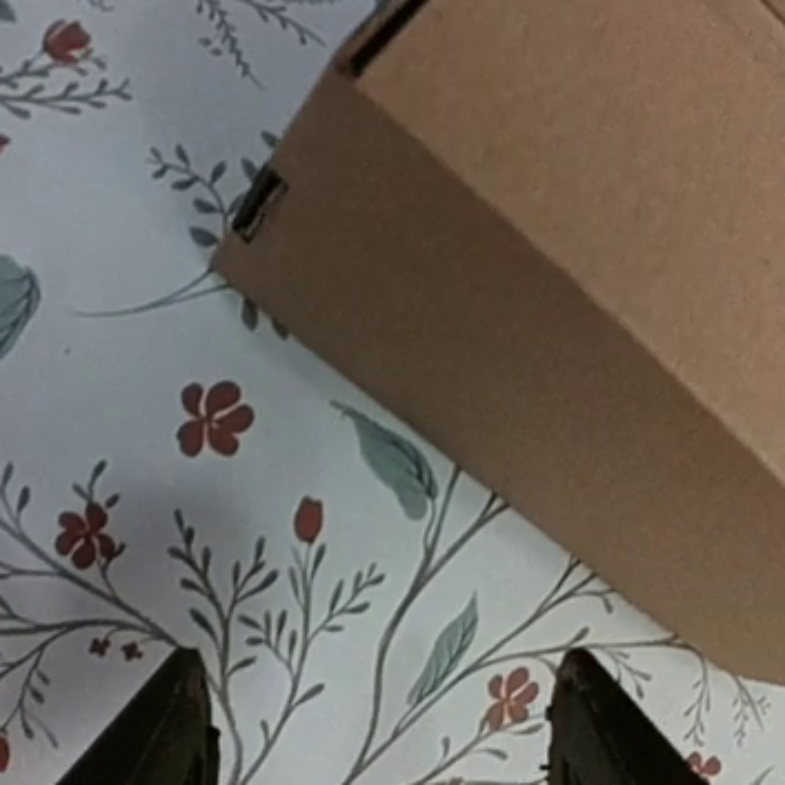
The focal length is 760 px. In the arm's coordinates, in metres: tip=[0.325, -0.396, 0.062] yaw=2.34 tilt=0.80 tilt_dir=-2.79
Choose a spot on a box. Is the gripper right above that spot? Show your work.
Box: pixel (666, 205)
Spot straight below the gripper: (273, 627)
Error right in the image ≈ 0.021 m
Error up in the image ≈ 0.059 m
Image right, in the arm's axes = (cos(yaw), sin(yaw)) = (cos(2.34), sin(2.34)) = (-0.696, 0.718)
Image up, in the arm's axes = (-sin(yaw), cos(yaw)) = (-0.718, -0.696)
Move = error right · image right + error up · image up = 0.021 · (-0.696, 0.718) + 0.059 · (-0.718, -0.696) = (-0.057, -0.026) m
Target = tip + move = (0.325, -0.396) + (-0.057, -0.026) = (0.268, -0.422) m
Length of the move = √((-0.057)² + (-0.026)²) = 0.063 m
Lined up (within 0.02 m)? 0.063 ≥ 0.02, so no
